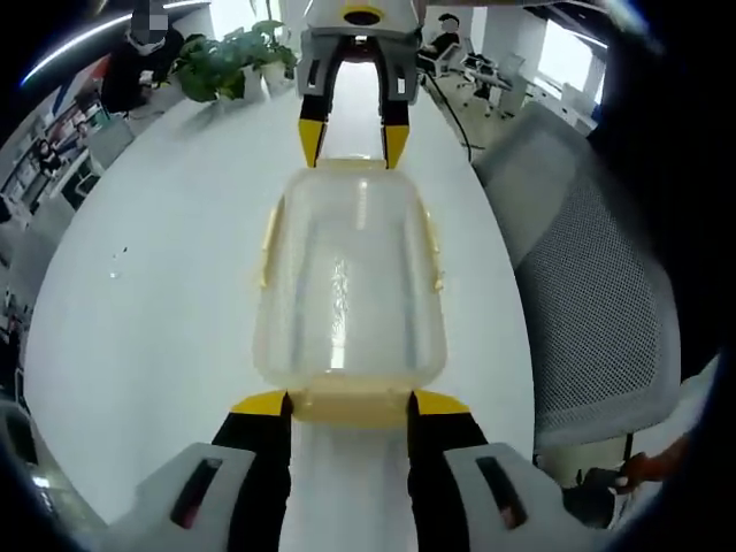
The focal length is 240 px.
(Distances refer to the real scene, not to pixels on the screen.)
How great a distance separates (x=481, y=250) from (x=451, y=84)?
14.818 feet

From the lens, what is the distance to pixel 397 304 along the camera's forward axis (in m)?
0.202

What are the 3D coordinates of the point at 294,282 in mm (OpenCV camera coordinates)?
(-54, 3, 202)

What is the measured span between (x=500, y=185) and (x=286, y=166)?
347mm

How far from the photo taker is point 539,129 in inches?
9.39

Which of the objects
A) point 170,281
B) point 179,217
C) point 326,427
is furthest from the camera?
point 179,217

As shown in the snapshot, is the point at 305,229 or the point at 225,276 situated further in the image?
the point at 225,276

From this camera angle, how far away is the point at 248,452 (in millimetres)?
57

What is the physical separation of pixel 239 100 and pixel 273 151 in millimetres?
412

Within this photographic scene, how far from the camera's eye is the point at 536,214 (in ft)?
0.865

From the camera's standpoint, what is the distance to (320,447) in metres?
0.165

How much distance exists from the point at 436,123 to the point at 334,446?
58.4 centimetres

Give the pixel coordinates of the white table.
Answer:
[148,286]

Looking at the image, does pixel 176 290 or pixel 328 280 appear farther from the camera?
pixel 176 290

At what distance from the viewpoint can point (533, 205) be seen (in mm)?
271

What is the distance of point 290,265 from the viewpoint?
0.207m

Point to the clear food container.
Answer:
(349,286)

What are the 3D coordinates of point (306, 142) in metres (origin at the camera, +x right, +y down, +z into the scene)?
(-0.045, -0.118, 0.184)

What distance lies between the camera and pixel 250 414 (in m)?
0.080
